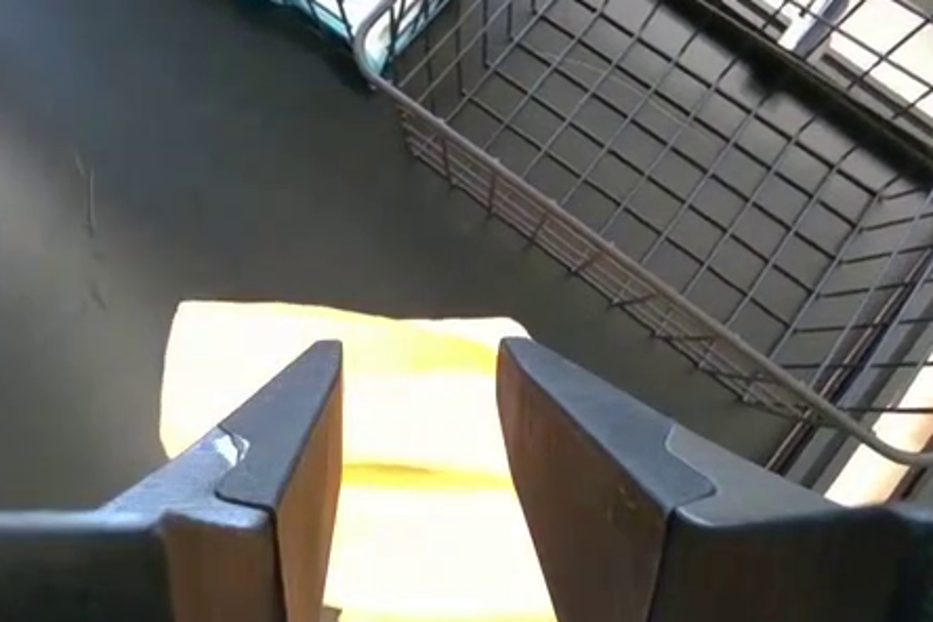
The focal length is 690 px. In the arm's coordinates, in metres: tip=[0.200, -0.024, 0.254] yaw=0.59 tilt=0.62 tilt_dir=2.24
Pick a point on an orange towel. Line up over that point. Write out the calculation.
Orange towel: at (408, 379)
Spot straight below the gripper: (421, 421)
Offset right in the picture ≈ -0.006 m
Offset up in the picture ≈ 0.022 m
Picture right, in the arm's axes = (cos(yaw), sin(yaw)) = (cos(0.59), sin(0.59)) = (0.831, 0.556)
Picture up, in the arm's axes = (-sin(yaw), cos(yaw)) = (-0.556, 0.831)
Move = offset right × picture right + offset up × picture up = -0.006 × (0.831, 0.556) + 0.022 × (-0.556, 0.831) = (-0.017, 0.015) m
New position = tip + move = (0.200, -0.024) + (-0.017, 0.015) = (0.183, -0.009) m
Distance to move = √((-0.017)² + 0.015²) = 0.023 m
Already lined up (within 0.02 m)? 0.023 ≥ 0.02, so no
